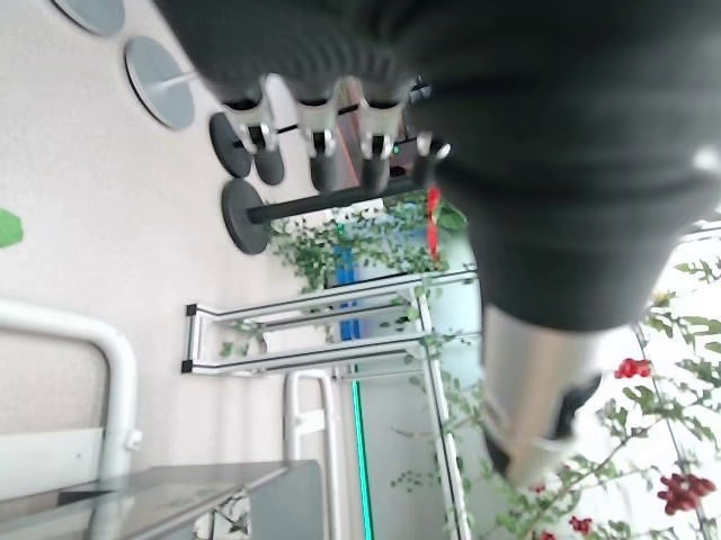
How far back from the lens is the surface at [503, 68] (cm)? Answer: 5.4 cm
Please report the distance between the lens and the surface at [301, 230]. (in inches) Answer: 61.2 in
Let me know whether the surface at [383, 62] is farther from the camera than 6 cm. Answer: yes
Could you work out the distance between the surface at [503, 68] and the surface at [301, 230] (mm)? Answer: 1550 mm
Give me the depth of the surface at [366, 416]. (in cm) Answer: 187.2 cm
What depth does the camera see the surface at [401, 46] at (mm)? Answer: 64 mm
